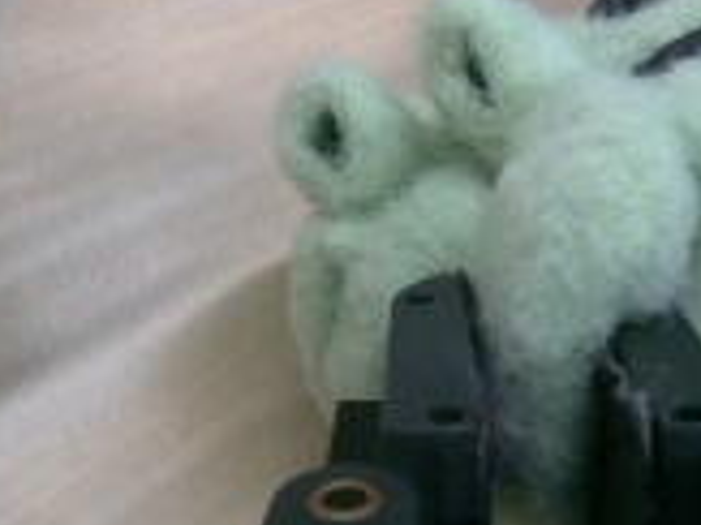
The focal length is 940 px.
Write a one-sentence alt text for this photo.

A close-up of black gripper jaws around part of a fuzzy, pale green object on a light wood-grain surface.

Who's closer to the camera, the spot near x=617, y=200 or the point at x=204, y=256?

The spot near x=617, y=200

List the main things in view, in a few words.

Fuzzy pale green toy-like object, black gripper jaws, light wood-look surface

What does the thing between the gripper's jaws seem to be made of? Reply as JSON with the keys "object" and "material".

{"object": "soft thing between the jaws", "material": "fuzzy wool or felt"}

